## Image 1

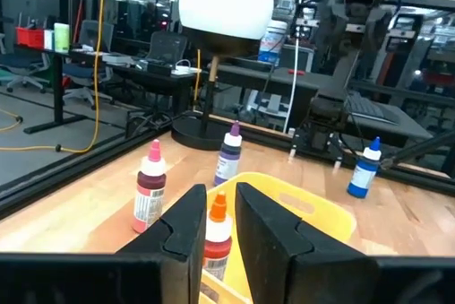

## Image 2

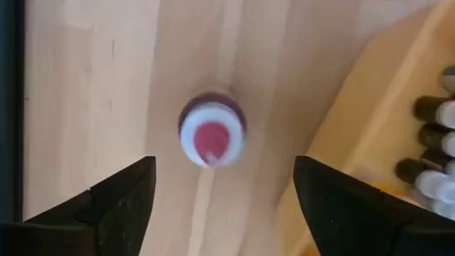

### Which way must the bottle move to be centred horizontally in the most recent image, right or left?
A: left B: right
A

